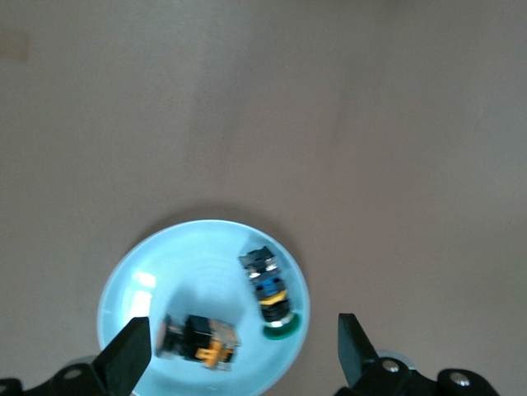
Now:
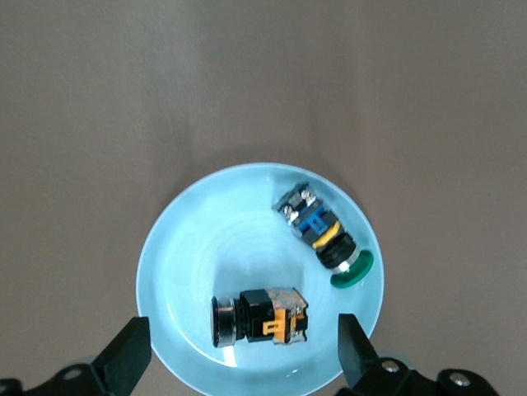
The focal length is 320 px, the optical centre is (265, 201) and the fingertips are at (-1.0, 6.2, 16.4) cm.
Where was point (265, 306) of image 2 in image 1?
[207, 336]
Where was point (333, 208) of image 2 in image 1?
[285, 275]
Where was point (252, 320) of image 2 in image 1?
[192, 344]
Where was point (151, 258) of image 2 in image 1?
[126, 268]
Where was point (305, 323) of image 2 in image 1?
[233, 359]
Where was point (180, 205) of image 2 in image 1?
[167, 233]
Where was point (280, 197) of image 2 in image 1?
[247, 252]
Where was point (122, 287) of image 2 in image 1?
[89, 292]
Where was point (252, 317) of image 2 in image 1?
[193, 341]
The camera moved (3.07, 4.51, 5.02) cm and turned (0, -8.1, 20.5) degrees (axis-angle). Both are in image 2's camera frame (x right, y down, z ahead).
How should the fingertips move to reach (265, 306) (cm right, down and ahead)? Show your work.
In image 1: (207, 336)
Lens distortion: small
Without the rotation = (207, 336) rotated by (0, 8.1, -20.5) degrees = (302, 339)
Shift in x = 302 - 265 = 37 px
Pixels from centre = 302 - 265 = 37 px
Depth = (focal length * move right - pixels from centre * move ahead) / shift = (320 * 3.07 - 37 * 5.02) / 37 = (982.4 - 185.74) / 37 = 796.66 / 37 = 21.5 cm
Right of the camera = (x - centre x) * depth / focal length = (265 - 265) * 21.5 / 320 = 0.0 cm
Down from the camera = (y - centre y) * depth / focal length = (306 - 201) * 21.5 / 320 = 7.1 cm
From the fingertips = (right, down, depth) - fingertips = (0.0, 7.1, 21.5) - (-1.0, 6.2, 16.4) = (1.0, 0.9, 5.1) cm
Between the fingers? no
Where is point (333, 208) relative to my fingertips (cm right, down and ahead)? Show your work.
In image 1: (285, 275)
Lens distortion: small
Without the rotation = (285, 275) rotated by (0, 8.1, -20.5) degrees = (356, 257)
Shift in y = 257 - 208 = 49 px
Pixels from centre = 257 - 201 = 56 px
Depth = (focal length * move down - pixels from centre * move ahead) / shift = (320 * 4.51 - 56 * 5.02) / 49 = (1443.2 - 281.12) / 49 = 1162.08 / 49 = 23.7 cm
Right of the camera = (x - centre x) * depth / focal length = (333 - 265) * 23.7 / 320 = 5.0 cm
Down from the camera = (y - centre y) * depth / focal length = (208 - 201) * 23.7 / 320 = 0.5 cm
From the fingertips = (right, down, depth) - fingertips = (5.0, 0.5, 23.7) - (-1.0, 6.2, 16.4) = (6.0, -5.7, 7.3) cm
Between the fingers? no
